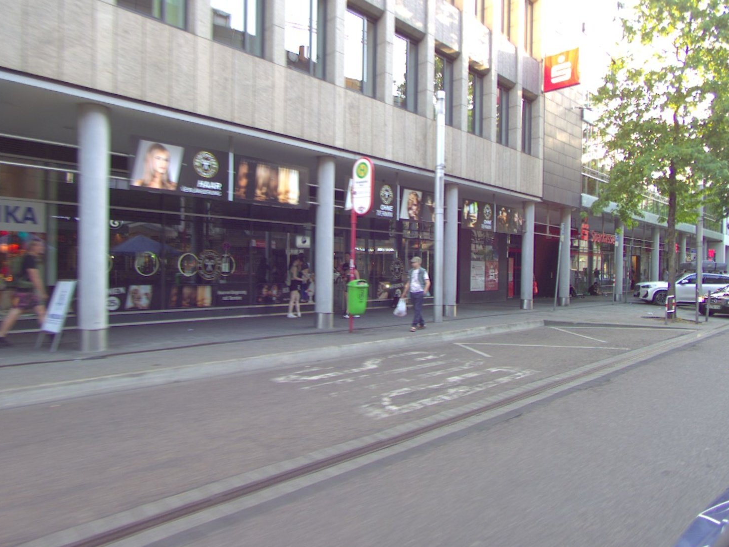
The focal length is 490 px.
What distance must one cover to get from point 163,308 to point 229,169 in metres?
4.27

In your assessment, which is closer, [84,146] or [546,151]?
[84,146]

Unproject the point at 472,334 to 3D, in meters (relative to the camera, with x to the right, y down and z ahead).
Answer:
(2.40, 1.34, 11.47)

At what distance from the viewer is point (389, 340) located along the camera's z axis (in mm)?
9484

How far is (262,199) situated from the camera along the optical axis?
10016mm

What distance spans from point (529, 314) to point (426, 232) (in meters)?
5.37

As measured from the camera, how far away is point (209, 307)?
1254 cm

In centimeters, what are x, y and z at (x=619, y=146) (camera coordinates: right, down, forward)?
(862, -417, 1773)

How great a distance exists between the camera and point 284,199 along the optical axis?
10424mm

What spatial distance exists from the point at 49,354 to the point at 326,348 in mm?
4287

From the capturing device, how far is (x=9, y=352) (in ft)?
23.3

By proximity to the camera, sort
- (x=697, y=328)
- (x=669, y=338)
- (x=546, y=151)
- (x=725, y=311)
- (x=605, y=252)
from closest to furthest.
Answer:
1. (x=669, y=338)
2. (x=697, y=328)
3. (x=546, y=151)
4. (x=725, y=311)
5. (x=605, y=252)

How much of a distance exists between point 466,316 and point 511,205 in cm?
509

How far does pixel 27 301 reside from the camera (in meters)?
7.95

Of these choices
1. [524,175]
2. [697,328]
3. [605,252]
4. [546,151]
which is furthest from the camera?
[605,252]

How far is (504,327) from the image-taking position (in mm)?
12597

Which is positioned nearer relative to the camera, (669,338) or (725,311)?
(669,338)

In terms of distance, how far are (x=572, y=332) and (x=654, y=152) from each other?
761 centimetres

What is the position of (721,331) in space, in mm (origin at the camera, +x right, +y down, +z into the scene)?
(9419, 1494, 14149)

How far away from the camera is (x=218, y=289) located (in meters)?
12.7

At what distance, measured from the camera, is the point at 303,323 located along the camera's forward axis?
1165 centimetres

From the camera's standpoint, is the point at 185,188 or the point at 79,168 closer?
the point at 79,168

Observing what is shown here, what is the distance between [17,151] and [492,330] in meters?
11.0
